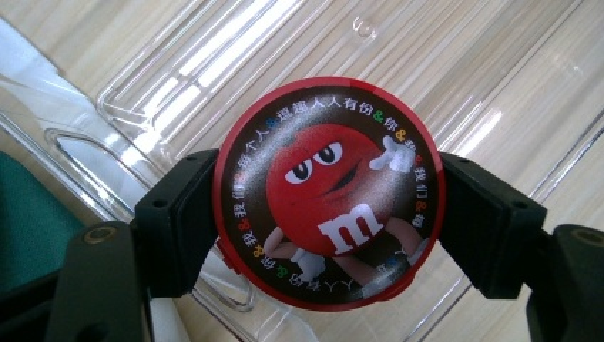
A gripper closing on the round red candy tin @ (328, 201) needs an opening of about 57 mm.
